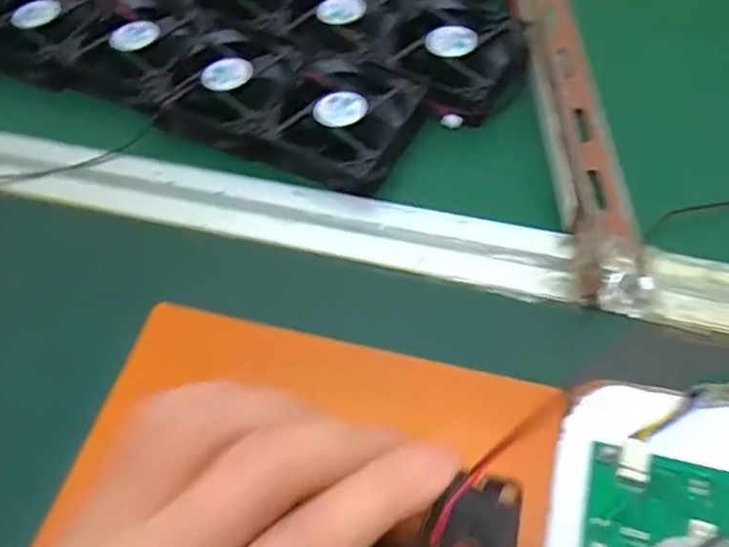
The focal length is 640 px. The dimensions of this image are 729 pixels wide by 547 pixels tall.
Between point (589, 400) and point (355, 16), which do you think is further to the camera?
point (355, 16)

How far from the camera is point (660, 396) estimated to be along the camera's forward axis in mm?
280

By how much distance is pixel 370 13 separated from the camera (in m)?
0.432

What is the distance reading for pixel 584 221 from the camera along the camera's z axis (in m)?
0.349

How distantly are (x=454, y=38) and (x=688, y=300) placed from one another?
217 mm

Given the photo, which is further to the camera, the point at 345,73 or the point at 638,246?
the point at 345,73

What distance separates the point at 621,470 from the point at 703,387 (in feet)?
0.179

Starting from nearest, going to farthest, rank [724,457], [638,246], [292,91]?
1. [724,457]
2. [638,246]
3. [292,91]

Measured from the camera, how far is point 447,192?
42.1 centimetres

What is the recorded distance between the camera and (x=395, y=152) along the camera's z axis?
0.384 m

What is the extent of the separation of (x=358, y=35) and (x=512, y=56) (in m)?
0.102

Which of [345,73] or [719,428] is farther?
[345,73]

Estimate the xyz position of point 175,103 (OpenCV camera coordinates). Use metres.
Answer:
(-0.118, -0.107, 0.409)

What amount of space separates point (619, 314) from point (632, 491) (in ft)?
0.316

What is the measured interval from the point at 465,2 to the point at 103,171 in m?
0.264

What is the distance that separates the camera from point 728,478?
259mm

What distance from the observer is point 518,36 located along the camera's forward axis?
1.355ft

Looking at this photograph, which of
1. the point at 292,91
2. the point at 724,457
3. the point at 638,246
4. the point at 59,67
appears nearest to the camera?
the point at 724,457

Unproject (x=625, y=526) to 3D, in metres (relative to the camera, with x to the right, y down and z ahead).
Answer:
(0.105, 0.102, 0.253)

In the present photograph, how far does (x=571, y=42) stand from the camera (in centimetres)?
43.4

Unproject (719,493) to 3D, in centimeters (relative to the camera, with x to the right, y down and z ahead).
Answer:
(14.6, 9.0, 25.5)

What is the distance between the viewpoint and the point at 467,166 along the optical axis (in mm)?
422

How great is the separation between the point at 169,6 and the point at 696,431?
1.377 ft
